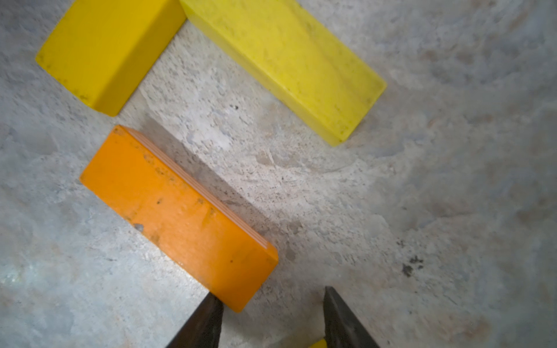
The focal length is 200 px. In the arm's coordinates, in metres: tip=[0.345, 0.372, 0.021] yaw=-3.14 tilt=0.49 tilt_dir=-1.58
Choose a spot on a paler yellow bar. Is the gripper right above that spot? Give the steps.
Paler yellow bar: pixel (277, 41)
Where the gripper would land: (270, 290)
Error right in the image ≈ 0.002 m
Error up in the image ≈ 0.105 m
Image right, in the arm's axes = (cos(yaw), sin(yaw)) = (cos(-3.14), sin(-3.14)) = (-1.000, -0.002)
Image up, in the arm's axes = (-sin(yaw), cos(yaw)) = (0.002, -1.000)
Move = error right × image right + error up × image up = 0.002 × (-1.000, -0.002) + 0.105 × (0.002, -1.000) = (-0.002, -0.105) m
New position = tip + move = (0.345, 0.372) + (-0.002, -0.105) = (0.343, 0.267) m
Length of the move = √((-0.002)² + (-0.105)²) = 0.105 m
Lined up (within 0.02 m)? 0.105 ≥ 0.02, so no
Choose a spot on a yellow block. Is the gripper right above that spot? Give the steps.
Yellow block: pixel (105, 44)
Where the gripper would land: (270, 290)
Error right in the image ≈ -0.070 m
Error up in the image ≈ 0.103 m
Image right, in the arm's axes = (cos(yaw), sin(yaw)) = (cos(-3.14), sin(-3.14)) = (-1.000, -0.002)
Image up, in the arm's axes = (-sin(yaw), cos(yaw)) = (0.002, -1.000)
Move = error right × image right + error up × image up = -0.070 × (-1.000, -0.002) + 0.103 × (0.002, -1.000) = (0.070, -0.103) m
New position = tip + move = (0.345, 0.372) + (0.070, -0.103) = (0.415, 0.269) m
Length of the move = √(0.070² + (-0.103)²) = 0.125 m
Lined up (within 0.02 m)? 0.125 ≥ 0.02, so no
